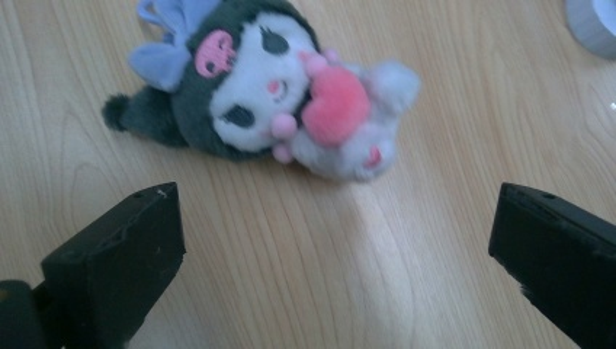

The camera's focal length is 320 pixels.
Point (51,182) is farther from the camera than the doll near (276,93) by 3.9 cm.
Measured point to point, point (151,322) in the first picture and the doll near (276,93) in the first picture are 12.6 cm apart.
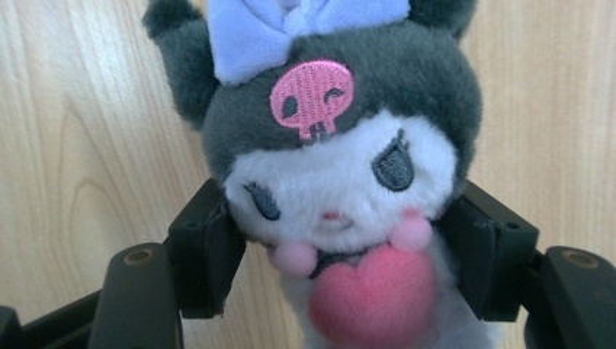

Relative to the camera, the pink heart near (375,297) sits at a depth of 7.0 cm.
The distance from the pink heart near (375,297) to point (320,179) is 2.9 cm.
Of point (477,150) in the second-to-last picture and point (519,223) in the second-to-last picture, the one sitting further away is point (477,150) in the second-to-last picture.
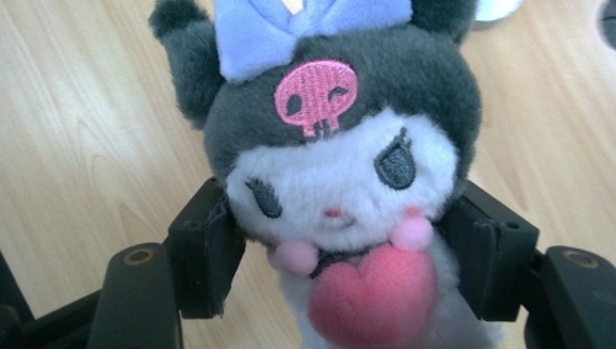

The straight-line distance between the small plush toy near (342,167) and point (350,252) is 2.2 cm.
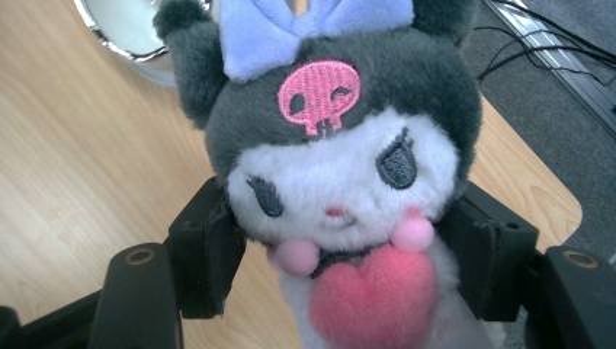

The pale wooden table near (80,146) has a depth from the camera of 32.6 cm.
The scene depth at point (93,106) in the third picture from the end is 12.1 cm.
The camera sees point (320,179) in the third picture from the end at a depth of 7.0 cm.
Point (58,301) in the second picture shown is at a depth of 12.9 cm.
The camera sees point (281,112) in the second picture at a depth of 6.7 cm.
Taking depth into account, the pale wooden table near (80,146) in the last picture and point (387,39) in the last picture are 36.2 cm apart.
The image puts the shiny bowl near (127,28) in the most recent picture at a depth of 31.4 cm.
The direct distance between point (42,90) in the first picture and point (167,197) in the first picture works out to 13.7 cm.
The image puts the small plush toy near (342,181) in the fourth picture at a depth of 7.0 cm.
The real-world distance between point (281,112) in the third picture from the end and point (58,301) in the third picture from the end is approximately 13.3 cm.
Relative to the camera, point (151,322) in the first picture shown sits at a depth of 15.3 cm.
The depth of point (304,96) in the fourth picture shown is 6.7 cm.
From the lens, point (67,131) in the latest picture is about 32.5 cm away.
